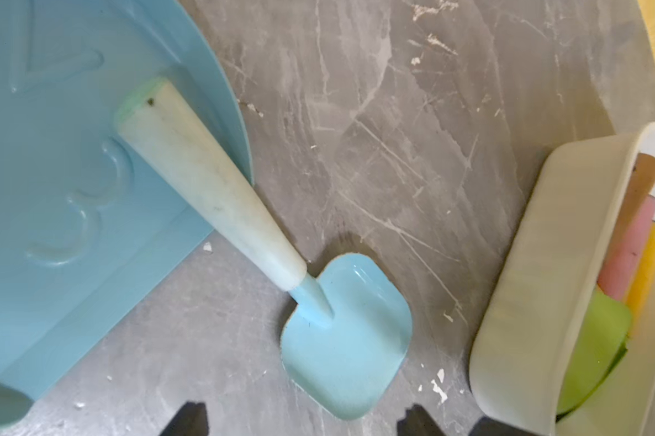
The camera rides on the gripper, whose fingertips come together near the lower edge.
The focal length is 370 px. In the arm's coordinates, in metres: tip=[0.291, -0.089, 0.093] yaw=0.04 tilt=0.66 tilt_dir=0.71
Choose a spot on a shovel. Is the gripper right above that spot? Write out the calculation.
Shovel: pixel (346, 332)
Spot straight below the gripper: (195, 320)
Error right in the image ≈ 0.085 m
Error up in the image ≈ -0.021 m
Image right, in the arm's axes = (cos(yaw), sin(yaw)) = (cos(0.04), sin(0.04)) = (0.999, 0.040)
Image up, in the arm's axes = (-sin(yaw), cos(yaw)) = (-0.040, 0.999)
Move = error right × image right + error up × image up = 0.085 × (0.999, 0.040) + (-0.021) × (-0.040, 0.999) = (0.086, -0.018) m
New position = tip + move = (0.291, -0.089) + (0.086, -0.018) = (0.377, -0.107) m
Length of the move = √(0.086² + (-0.018)²) = 0.088 m
Lined up (within 0.02 m)? 0.088 ≥ 0.02, so no
